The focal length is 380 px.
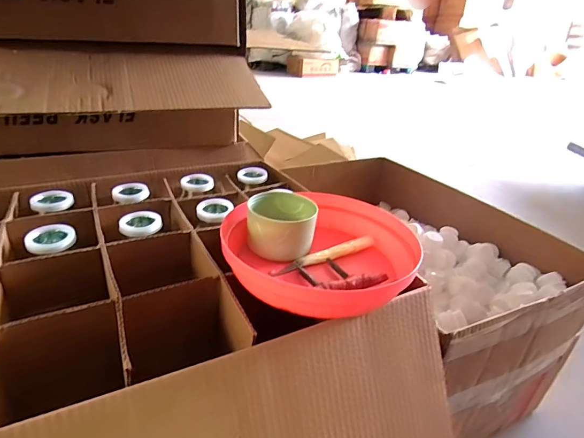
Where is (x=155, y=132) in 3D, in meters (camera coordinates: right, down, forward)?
(-0.285, -0.181, 0.790)

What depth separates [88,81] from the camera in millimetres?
605

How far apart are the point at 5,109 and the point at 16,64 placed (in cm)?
12.8

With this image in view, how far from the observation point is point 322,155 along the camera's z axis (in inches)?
88.60

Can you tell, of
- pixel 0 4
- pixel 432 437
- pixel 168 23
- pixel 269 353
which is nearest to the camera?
pixel 269 353

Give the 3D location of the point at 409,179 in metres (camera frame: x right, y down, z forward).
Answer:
(0.339, -0.114, 1.110)

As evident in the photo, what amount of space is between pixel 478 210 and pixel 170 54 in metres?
0.79

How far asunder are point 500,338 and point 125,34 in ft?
2.64

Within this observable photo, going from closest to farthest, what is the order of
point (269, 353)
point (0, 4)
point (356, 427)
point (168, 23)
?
point (269, 353)
point (356, 427)
point (0, 4)
point (168, 23)

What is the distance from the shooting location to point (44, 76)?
59.3 cm

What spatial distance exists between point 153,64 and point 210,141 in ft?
0.69

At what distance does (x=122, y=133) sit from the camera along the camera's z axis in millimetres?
777

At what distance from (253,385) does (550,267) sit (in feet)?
2.64

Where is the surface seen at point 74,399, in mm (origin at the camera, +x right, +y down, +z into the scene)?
(-252, 208, 429)

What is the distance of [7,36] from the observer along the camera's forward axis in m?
0.63

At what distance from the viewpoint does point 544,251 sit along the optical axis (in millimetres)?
857

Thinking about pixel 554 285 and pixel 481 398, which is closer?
pixel 481 398

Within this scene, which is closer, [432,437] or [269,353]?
[269,353]

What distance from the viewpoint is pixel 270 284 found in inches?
14.78

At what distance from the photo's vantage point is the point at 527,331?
624 mm

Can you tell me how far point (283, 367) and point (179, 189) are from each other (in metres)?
0.43

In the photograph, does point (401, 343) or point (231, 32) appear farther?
point (231, 32)

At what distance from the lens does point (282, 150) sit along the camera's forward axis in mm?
2345
